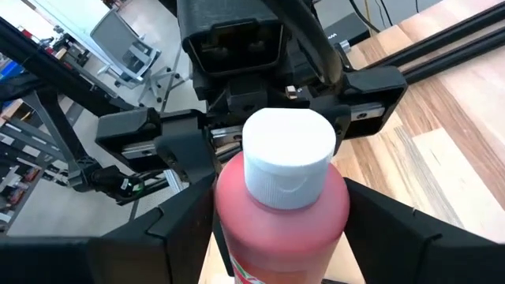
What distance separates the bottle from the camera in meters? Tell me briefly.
About 0.077 metres from the camera.
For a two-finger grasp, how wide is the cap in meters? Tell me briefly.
Best guess: 0.024 metres.
